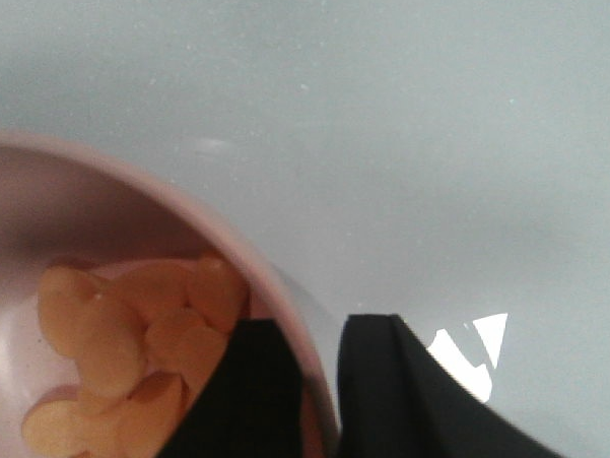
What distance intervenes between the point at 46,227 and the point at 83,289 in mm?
21

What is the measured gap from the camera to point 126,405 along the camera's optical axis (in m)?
0.144

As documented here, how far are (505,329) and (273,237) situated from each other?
0.235ft

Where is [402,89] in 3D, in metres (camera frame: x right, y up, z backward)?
(0.027, 0.038, -0.137)

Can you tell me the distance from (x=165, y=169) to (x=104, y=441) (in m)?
0.080

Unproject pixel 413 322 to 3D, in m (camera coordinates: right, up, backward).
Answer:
(0.032, -0.027, -0.147)

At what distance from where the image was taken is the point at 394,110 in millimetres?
138

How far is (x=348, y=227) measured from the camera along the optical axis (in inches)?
5.65

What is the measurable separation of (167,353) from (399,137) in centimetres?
8.9

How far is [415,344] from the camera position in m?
0.098

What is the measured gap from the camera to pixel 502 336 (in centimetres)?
14.5

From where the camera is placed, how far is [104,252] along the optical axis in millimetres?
145

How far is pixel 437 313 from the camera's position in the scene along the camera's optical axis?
14.6 centimetres

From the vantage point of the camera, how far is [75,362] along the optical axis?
146 mm

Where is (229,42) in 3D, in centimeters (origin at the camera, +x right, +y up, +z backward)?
(-2.1, 5.2, -13.8)

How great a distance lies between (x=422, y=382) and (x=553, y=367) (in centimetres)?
8.0

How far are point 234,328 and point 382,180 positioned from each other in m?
0.060

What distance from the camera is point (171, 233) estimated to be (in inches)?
5.50
